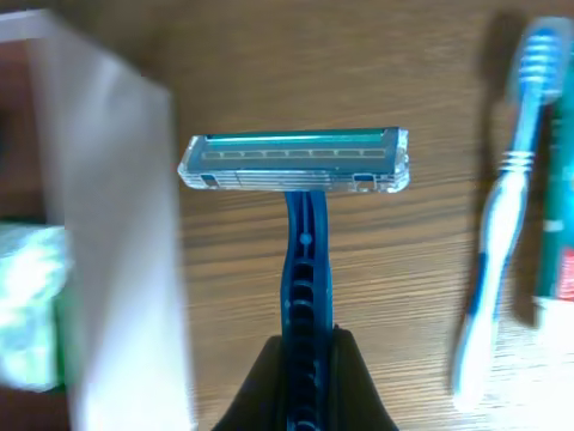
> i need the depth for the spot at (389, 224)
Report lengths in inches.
8.0 inches
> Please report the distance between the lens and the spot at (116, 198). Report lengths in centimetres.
15.9 centimetres
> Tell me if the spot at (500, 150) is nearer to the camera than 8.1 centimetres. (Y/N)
N
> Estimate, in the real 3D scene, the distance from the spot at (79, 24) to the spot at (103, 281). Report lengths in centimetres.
16.4 centimetres
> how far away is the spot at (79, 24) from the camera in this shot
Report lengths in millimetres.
223 millimetres
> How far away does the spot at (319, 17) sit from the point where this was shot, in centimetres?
20.5 centimetres
